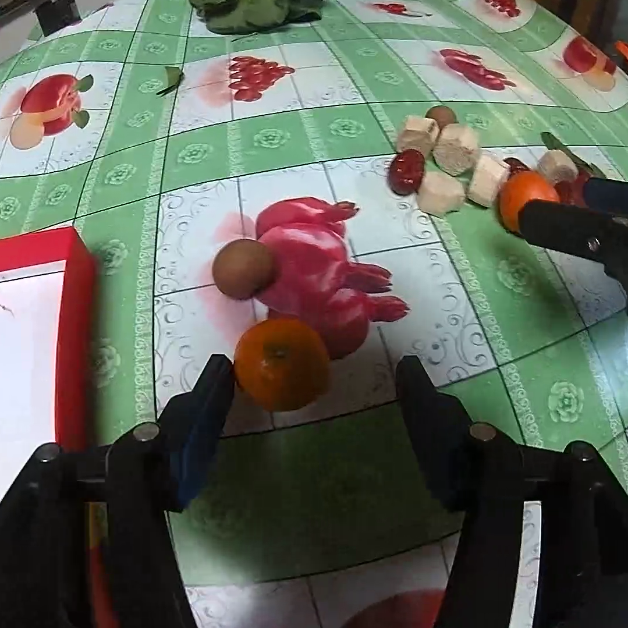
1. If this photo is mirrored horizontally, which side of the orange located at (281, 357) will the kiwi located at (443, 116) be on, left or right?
left
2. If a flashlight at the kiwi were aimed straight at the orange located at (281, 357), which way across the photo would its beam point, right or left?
left
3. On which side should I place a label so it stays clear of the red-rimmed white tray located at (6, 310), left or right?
right
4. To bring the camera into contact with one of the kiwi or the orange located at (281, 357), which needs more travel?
the kiwi
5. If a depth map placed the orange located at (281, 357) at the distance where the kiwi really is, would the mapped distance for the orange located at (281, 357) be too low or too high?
too high
